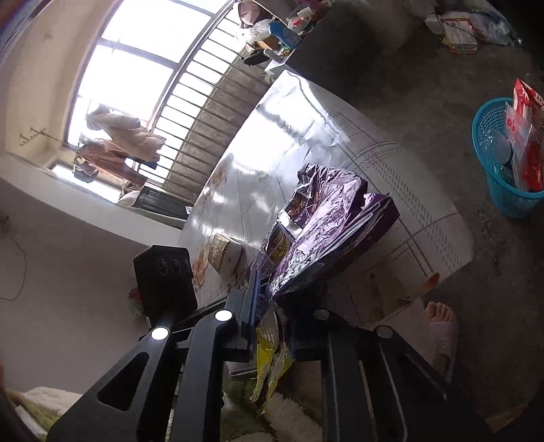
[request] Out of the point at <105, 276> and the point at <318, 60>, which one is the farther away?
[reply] point at <105, 276>
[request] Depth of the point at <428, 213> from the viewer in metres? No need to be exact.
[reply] 0.12
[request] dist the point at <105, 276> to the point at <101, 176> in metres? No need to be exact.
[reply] 1.59
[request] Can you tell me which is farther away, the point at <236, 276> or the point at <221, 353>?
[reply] point at <236, 276>
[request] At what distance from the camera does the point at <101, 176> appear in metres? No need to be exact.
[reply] 2.07
